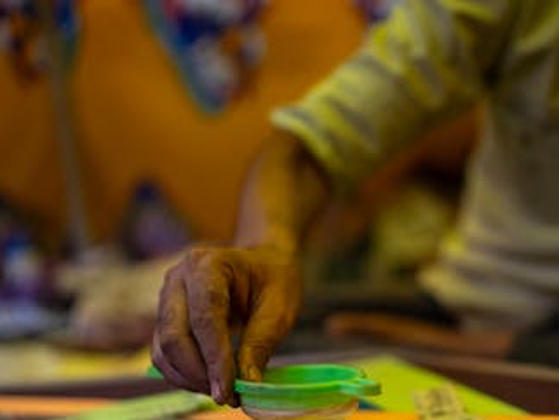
What's the distance from my viewpoint to the small green dish at (302, 396)?
Depth: 681 mm.
